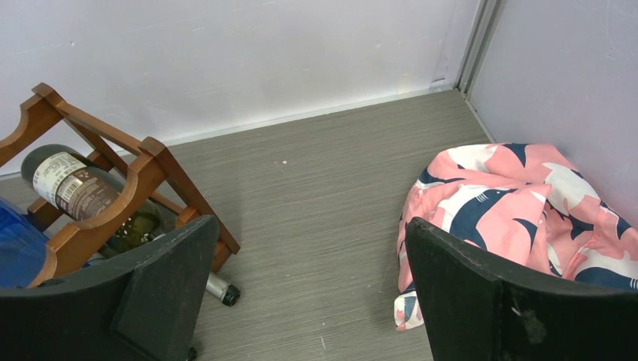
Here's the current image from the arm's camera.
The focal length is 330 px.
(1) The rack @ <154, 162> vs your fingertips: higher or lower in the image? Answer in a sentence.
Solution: In the image, the rack @ <154, 162> appears higher than the fingertips.
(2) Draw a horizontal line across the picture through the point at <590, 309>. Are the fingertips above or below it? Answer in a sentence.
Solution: In the picture, the fingertips are above the point at <590, 309>.
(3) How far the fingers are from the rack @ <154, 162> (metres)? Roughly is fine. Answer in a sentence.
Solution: The rack @ <154, 162> is located 0.24 meters from the end effector's fingertips.
